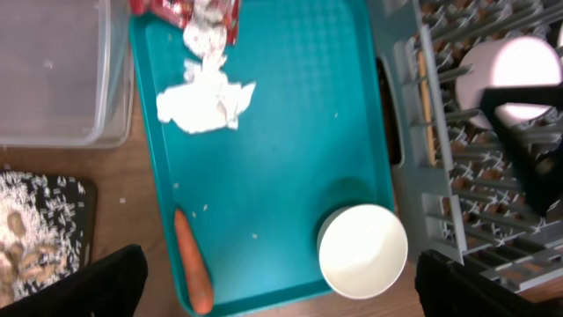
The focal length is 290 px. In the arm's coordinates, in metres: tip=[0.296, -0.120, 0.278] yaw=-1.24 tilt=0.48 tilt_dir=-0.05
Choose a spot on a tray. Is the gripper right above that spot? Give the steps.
Tray: pixel (257, 180)
Spot straight below the gripper: (240, 182)
Offset right in the picture ~ 0.022 m
Offset up in the picture ~ 0.003 m
Picture right, in the arm's axes = (cos(yaw), sin(yaw)) = (cos(-1.24), sin(-1.24)) = (0.325, -0.946)
Picture up, in the arm's axes = (-sin(yaw), cos(yaw)) = (0.946, 0.325)
Move = offset right * picture right + offset up * picture up = 0.022 * (0.325, -0.946) + 0.003 * (0.946, 0.325) = (0.010, -0.020) m
Goal = tip + move = (0.296, -0.120) + (0.010, -0.020) = (0.306, -0.140) m
Length of the move = sqrt(0.010**2 + (-0.020)**2) = 0.022 m
Lined up (within 0.02 m)? 0.022 >= 0.02, so no
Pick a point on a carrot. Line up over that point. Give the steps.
Carrot: pixel (200, 289)
Spot straight below the gripper: (240, 182)
Offset right in the picture ~ -0.048 m
Offset up in the picture ~ -0.127 m
Picture right, in the arm's axes = (cos(yaw), sin(yaw)) = (cos(-1.24), sin(-1.24)) = (0.325, -0.946)
Picture up, in the arm's axes = (-sin(yaw), cos(yaw)) = (0.946, 0.325)
Move = offset right * picture right + offset up * picture up = -0.048 * (0.325, -0.946) + (-0.127) * (0.946, 0.325) = (-0.136, 0.004) m
Goal = tip + move = (0.296, -0.120) + (-0.136, 0.004) = (0.160, -0.116) m
Length of the move = sqrt((-0.136)**2 + 0.004**2) = 0.136 m
Already lined up (within 0.02 m)? 0.136 >= 0.02, so no
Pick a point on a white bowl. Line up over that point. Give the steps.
White bowl: pixel (362, 246)
Spot straight below the gripper: (240, 182)
Offset right in the picture ~ 0.151 m
Offset up in the picture ~ -0.077 m
Picture right, in the arm's axes = (cos(yaw), sin(yaw)) = (cos(-1.24), sin(-1.24)) = (0.325, -0.946)
Picture up, in the arm's axes = (-sin(yaw), cos(yaw)) = (0.946, 0.325)
Move = offset right * picture right + offset up * picture up = 0.151 * (0.325, -0.946) + (-0.077) * (0.946, 0.325) = (-0.024, -0.168) m
Goal = tip + move = (0.296, -0.120) + (-0.024, -0.168) = (0.272, -0.288) m
Length of the move = sqrt((-0.024)**2 + (-0.168)**2) = 0.170 m
Already lined up (within 0.02 m)? 0.170 >= 0.02, so no
